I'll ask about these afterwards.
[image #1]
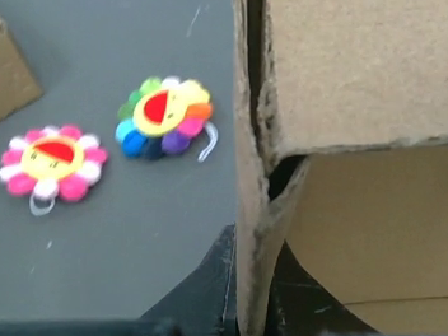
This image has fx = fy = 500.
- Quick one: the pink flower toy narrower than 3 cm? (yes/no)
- no
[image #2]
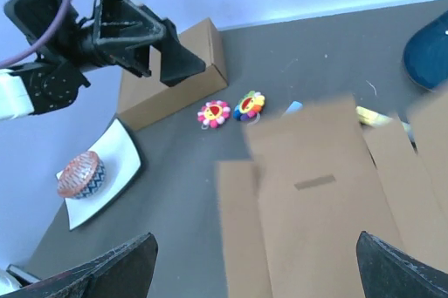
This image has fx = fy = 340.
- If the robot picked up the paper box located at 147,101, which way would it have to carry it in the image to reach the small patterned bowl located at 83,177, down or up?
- down
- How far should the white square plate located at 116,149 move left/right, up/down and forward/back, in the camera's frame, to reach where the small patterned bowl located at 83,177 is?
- left by 3.9 cm, then down by 6.8 cm, then back by 7.3 cm
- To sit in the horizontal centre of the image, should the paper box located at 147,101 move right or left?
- right
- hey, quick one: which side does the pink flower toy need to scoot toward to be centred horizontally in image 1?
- right
